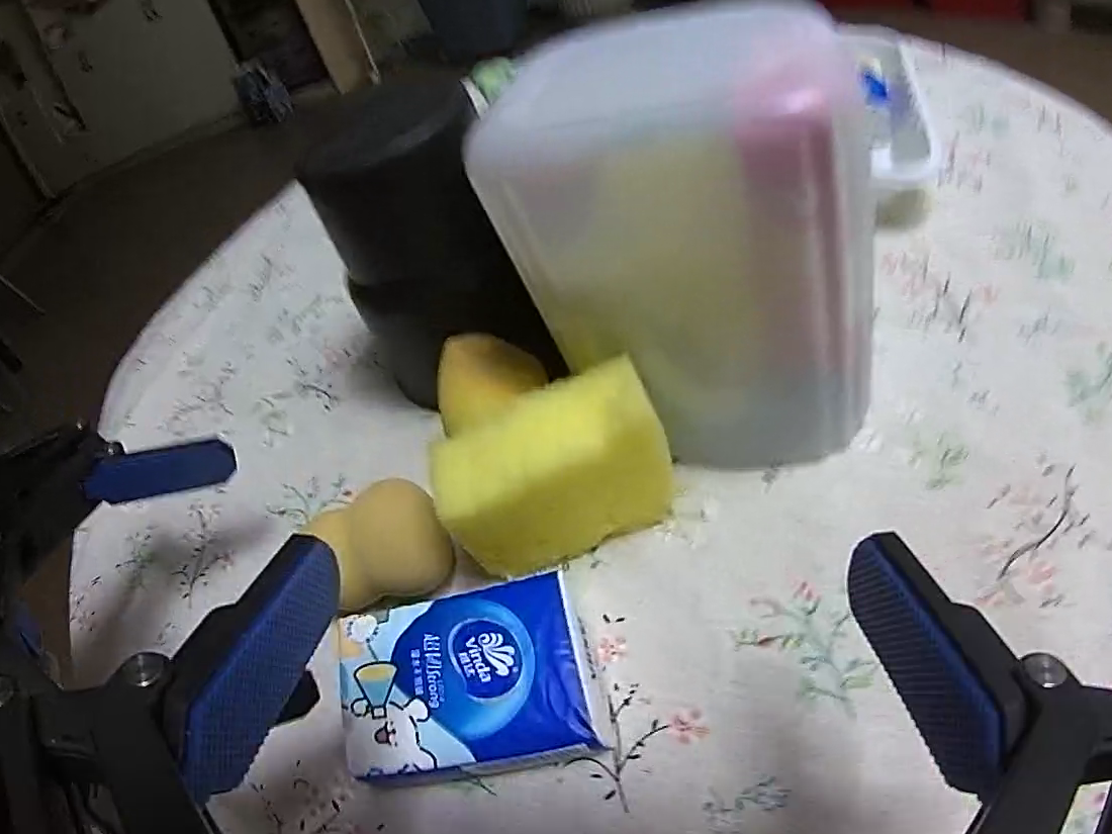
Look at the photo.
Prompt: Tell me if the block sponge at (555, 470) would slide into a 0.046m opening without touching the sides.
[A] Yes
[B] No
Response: B

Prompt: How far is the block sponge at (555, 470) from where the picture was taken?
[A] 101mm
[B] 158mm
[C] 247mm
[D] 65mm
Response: B

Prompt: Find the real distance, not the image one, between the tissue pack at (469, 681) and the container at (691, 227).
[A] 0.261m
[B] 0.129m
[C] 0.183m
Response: B

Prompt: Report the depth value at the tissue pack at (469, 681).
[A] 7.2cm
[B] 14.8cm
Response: B

